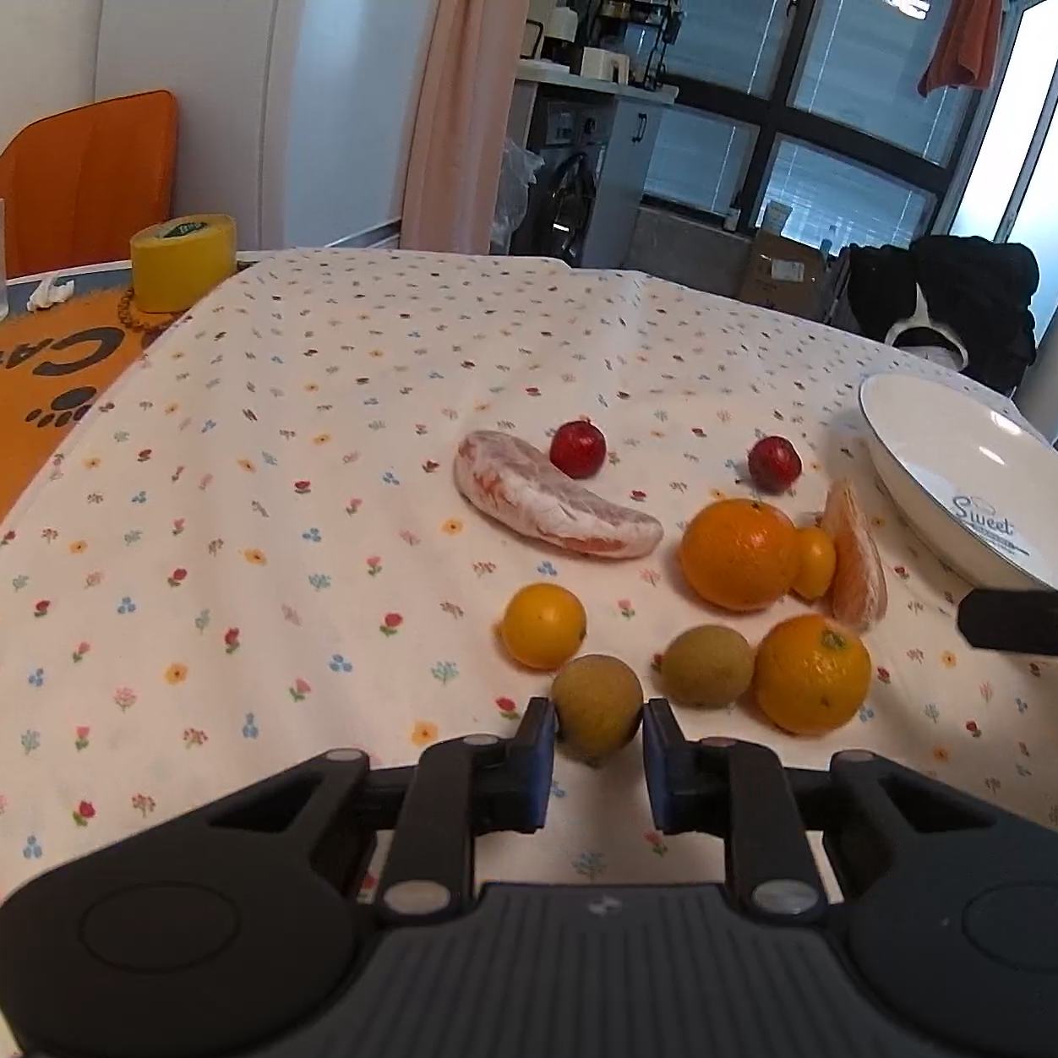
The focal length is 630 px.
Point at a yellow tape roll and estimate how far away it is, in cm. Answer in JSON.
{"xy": [183, 257], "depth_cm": 30.8}
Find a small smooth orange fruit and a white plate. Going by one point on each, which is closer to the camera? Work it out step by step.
Small smooth orange fruit: at (737, 551), depth: about 21.4 cm
White plate: at (981, 490), depth: about 34.9 cm
Comparison: 21.4 < 34.9
Closer: small smooth orange fruit
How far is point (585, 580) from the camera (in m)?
0.23
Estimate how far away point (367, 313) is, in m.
0.35
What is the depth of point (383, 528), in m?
0.22
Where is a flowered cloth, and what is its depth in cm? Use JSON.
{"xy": [249, 574], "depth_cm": 18.1}
